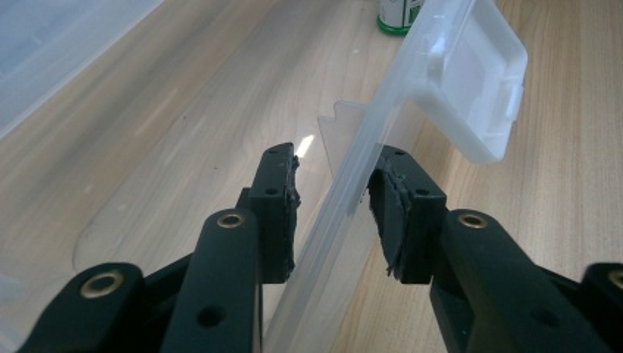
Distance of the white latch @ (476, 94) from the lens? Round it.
about 13 centimeters

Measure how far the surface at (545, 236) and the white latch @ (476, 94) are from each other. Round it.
about 9 centimeters

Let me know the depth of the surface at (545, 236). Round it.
about 16 centimeters

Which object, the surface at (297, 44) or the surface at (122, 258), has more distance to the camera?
the surface at (297, 44)

